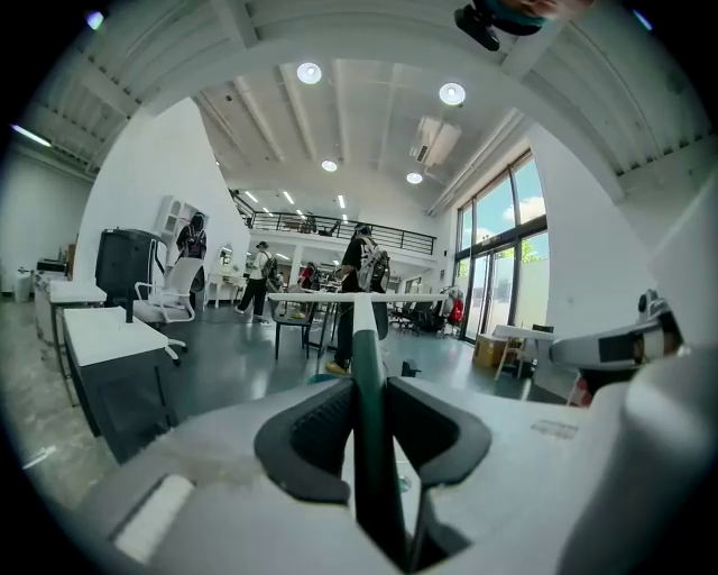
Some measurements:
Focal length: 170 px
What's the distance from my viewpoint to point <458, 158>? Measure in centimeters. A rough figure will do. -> Its depth is about 373 centimeters.
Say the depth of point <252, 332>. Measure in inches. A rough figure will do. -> I'd estimate 84 inches.
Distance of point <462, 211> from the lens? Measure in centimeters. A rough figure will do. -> Depth: 482 centimeters.
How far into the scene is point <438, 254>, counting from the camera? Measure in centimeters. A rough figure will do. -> The depth is 563 centimeters.
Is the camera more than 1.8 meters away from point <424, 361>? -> yep
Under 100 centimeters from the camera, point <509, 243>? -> nope
